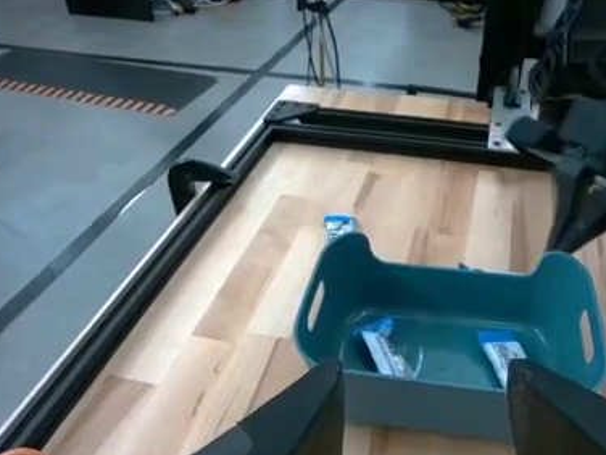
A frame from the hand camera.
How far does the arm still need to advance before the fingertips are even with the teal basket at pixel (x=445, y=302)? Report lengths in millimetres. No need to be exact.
318 millimetres
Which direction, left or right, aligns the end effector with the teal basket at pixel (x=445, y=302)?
right
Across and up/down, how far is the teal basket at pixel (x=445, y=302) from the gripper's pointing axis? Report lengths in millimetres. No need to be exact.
right: 44 millimetres / down: 108 millimetres
